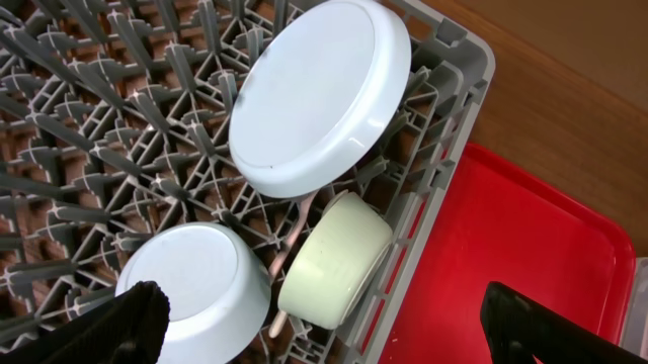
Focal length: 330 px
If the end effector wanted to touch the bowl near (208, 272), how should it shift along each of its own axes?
85 mm to the left, 94 mm down, 118 mm forward.
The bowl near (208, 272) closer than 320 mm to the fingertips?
Yes.
